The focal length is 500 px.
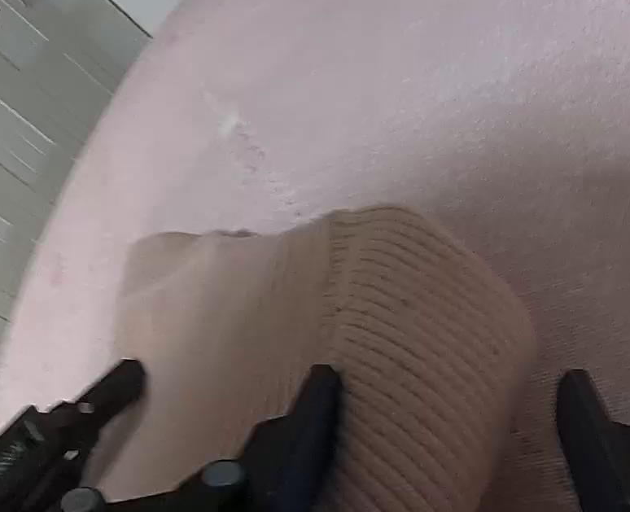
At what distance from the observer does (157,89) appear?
0.732 metres

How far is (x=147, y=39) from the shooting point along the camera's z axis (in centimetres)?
225.3

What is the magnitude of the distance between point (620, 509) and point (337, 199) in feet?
0.650

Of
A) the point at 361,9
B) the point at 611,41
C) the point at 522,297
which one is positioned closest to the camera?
the point at 522,297

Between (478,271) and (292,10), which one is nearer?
(478,271)

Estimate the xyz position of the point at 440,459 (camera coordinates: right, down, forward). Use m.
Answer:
(0.025, 0.043, 0.098)

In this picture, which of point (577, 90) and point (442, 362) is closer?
point (442, 362)

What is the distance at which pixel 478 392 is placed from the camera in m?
0.107

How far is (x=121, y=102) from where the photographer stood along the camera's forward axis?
0.961m

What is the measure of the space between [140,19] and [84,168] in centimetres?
170.4

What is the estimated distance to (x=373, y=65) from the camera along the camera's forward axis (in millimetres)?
292

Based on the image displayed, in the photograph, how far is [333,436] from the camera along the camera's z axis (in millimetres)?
104

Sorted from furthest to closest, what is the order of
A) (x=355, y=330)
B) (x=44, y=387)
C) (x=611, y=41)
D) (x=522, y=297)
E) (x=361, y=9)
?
(x=44, y=387) > (x=361, y=9) > (x=611, y=41) > (x=522, y=297) > (x=355, y=330)

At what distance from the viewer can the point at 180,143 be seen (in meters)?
0.477

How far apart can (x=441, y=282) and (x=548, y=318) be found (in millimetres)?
42

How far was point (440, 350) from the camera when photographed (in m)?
0.112

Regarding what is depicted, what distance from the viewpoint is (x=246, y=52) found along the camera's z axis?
49.5cm

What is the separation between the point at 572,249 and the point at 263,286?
101 millimetres

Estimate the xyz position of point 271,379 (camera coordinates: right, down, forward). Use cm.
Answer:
(-1.3, 3.5, 14.1)

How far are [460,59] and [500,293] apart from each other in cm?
16.0

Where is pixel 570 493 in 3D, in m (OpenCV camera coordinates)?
(0.063, 0.063, 0.108)

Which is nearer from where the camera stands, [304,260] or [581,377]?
[581,377]

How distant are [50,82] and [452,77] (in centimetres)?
203.7
